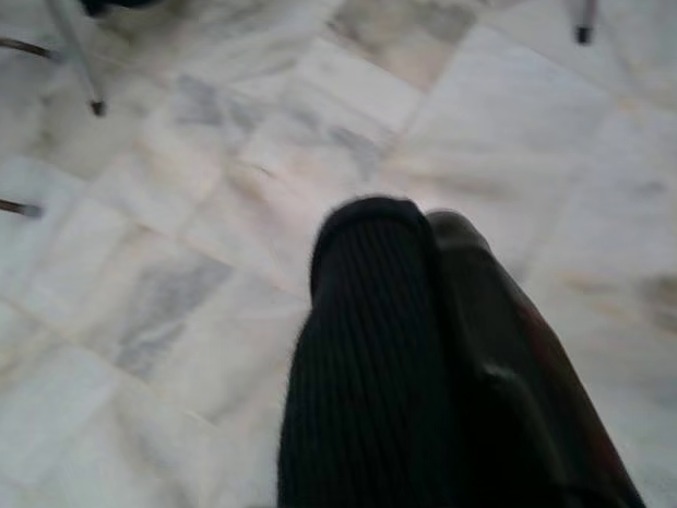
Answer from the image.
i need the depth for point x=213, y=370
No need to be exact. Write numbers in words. Seventy-nine centimetres.
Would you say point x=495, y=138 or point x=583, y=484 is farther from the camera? Point x=495, y=138.
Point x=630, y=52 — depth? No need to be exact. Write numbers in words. Eighty-nine centimetres.
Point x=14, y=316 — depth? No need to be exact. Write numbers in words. Eighty-eight centimetres.
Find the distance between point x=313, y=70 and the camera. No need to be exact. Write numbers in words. One hundred centimetres.
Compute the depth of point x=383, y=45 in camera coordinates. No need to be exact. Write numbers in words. Ninety-nine centimetres.
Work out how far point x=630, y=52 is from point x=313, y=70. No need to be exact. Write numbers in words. Sixty-six centimetres.
